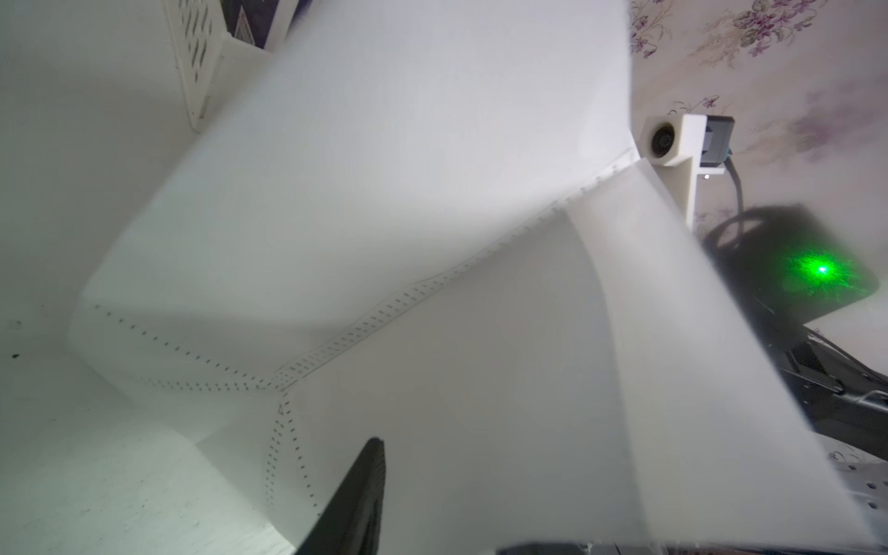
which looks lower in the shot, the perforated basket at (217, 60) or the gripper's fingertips the gripper's fingertips
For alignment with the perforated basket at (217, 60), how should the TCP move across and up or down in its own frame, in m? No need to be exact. left by 0.14 metres, then up by 0.11 metres
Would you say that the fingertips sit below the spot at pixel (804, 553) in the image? no
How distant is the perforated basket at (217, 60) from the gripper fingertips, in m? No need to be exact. 0.26 metres
